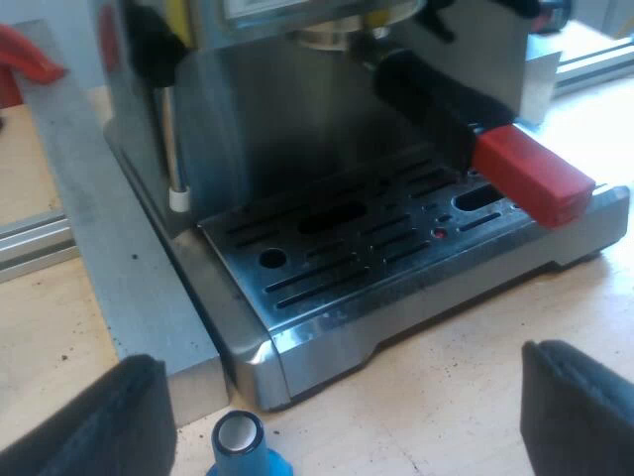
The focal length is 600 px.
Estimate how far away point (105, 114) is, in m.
0.584
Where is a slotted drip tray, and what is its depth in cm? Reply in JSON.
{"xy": [304, 252], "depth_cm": 39.9}
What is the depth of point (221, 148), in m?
0.393
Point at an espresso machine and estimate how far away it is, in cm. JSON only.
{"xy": [320, 207], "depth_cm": 43.2}
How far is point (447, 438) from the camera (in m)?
0.361
